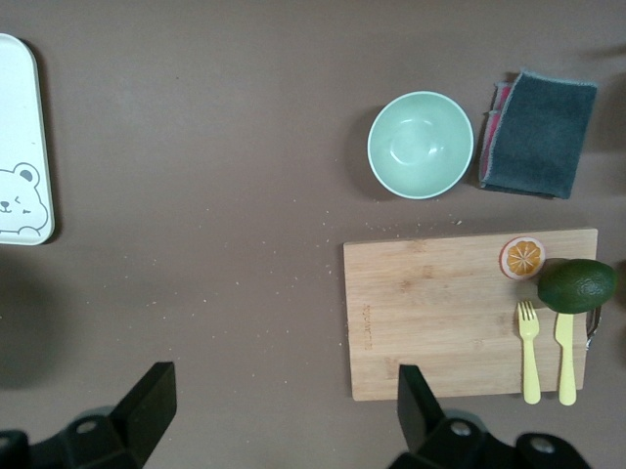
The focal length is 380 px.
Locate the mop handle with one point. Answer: No mop handle in this image.
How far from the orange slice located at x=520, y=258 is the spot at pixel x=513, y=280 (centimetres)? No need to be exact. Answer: 3
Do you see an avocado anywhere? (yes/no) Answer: Yes.
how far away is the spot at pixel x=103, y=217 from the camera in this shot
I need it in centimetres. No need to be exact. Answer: 52
